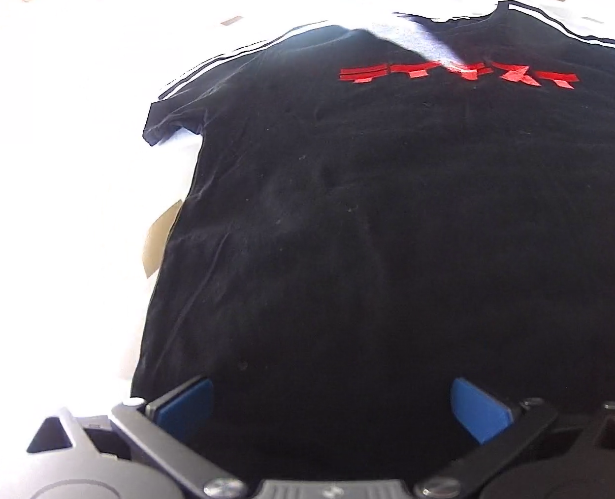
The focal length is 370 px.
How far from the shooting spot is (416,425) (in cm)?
15.7

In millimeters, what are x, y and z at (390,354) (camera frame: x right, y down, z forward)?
(42, 53, 177)

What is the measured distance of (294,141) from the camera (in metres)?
0.296

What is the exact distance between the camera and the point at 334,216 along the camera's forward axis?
0.769 feet

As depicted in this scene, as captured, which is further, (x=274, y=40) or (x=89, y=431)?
(x=274, y=40)

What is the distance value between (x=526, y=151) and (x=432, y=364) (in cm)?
17.8

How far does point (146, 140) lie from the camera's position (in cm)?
44.1

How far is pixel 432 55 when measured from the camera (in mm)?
340

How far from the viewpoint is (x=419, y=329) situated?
181 millimetres

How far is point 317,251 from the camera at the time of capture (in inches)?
8.78

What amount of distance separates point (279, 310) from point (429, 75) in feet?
0.880

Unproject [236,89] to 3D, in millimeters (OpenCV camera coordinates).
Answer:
(-81, -181, 379)

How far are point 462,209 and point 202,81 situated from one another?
1.323 ft

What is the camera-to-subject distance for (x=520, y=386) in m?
0.151

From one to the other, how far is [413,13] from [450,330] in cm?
56.0

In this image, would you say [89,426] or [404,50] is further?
[404,50]

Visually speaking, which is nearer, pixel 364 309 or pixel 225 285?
pixel 364 309

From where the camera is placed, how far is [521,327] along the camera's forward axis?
16.6 centimetres

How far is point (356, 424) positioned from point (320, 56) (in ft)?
1.221

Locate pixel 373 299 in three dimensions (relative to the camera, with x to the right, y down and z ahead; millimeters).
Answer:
(36, 27, 196)

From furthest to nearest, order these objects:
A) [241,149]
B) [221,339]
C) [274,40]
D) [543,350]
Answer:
[274,40] → [241,149] → [221,339] → [543,350]

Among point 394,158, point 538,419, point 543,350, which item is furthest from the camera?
point 394,158
